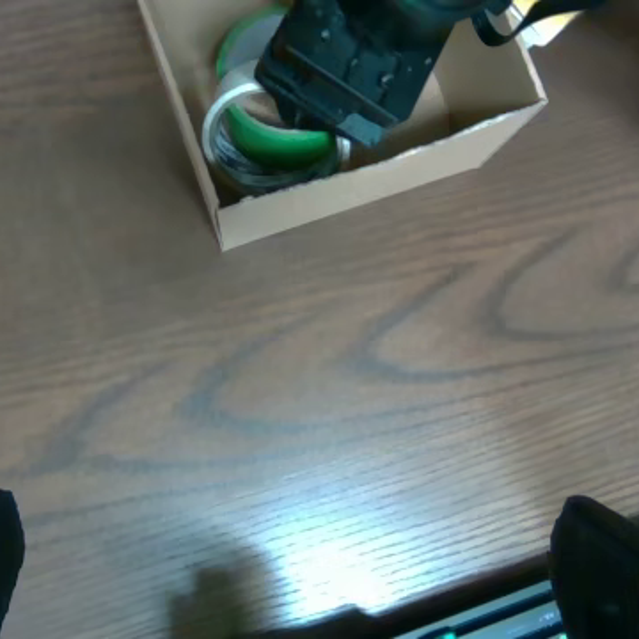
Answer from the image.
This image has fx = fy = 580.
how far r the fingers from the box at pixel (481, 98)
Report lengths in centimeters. 35.0 cm
